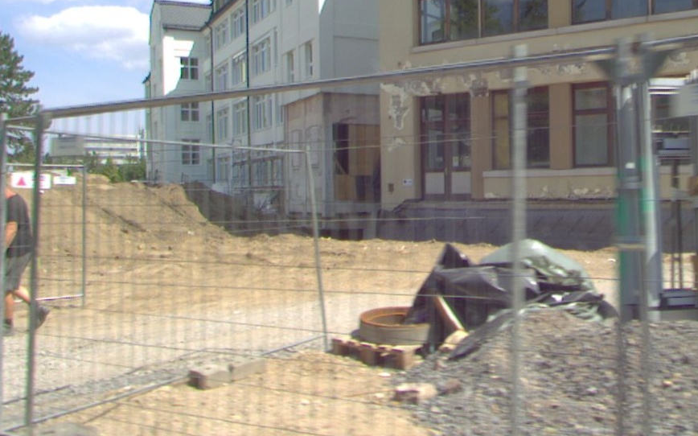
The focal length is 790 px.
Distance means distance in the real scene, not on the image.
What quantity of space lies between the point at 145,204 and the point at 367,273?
594 inches

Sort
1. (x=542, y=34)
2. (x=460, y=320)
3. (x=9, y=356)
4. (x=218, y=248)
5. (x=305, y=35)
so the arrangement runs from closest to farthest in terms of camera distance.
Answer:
(x=460, y=320), (x=9, y=356), (x=218, y=248), (x=542, y=34), (x=305, y=35)

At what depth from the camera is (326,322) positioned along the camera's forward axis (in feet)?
32.5

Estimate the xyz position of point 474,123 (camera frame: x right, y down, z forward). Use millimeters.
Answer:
(4225, -3023, 25906)

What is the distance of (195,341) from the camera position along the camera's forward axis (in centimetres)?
896

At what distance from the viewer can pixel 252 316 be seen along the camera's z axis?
10.6 meters

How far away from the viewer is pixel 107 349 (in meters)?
8.76

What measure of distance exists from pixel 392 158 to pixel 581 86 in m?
7.47

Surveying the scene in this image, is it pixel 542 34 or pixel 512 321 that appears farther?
pixel 542 34

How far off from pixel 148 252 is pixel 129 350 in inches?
457

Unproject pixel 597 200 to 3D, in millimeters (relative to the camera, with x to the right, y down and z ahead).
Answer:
(7536, -493, 23168)

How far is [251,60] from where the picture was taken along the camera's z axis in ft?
215

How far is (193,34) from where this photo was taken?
8175cm

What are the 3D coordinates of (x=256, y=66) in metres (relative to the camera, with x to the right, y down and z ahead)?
(-7.28, -11.81, 65.43)

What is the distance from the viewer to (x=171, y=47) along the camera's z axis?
266 feet

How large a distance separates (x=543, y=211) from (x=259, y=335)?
55.5 ft

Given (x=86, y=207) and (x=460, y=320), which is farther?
(x=86, y=207)

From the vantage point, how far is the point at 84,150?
4.49 m

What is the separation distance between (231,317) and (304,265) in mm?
6169

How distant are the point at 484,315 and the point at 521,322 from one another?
0.71 m

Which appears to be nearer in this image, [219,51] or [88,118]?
[88,118]

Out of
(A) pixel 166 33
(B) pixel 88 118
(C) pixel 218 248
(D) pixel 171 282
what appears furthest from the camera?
(A) pixel 166 33

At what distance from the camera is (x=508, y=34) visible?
25040 mm
